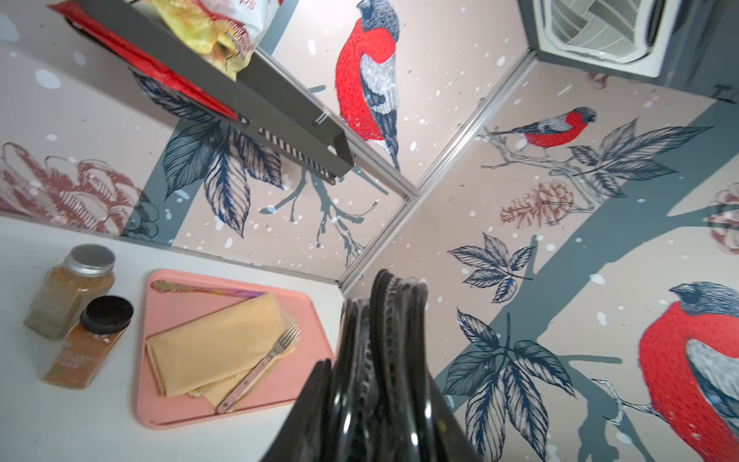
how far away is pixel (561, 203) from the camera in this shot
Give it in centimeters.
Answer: The depth is 64 cm.
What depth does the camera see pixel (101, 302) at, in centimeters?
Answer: It's roughly 30 cm from the lens.
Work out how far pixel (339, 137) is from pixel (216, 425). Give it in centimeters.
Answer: Somewhere around 53 cm.
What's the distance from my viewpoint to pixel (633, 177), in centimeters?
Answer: 57 cm or so.
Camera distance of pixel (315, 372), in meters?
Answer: Roughly 0.08 m from the viewpoint.
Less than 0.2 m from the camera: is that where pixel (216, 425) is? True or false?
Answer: False
